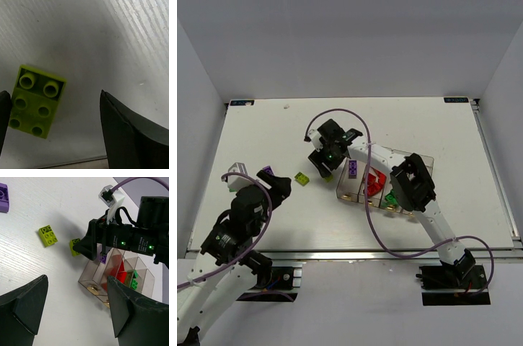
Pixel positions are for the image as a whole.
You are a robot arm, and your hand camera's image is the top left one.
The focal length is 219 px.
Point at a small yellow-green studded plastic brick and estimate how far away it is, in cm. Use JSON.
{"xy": [37, 102], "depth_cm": 14.3}
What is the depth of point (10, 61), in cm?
15.6
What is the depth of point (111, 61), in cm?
14.8
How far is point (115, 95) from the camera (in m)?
0.156
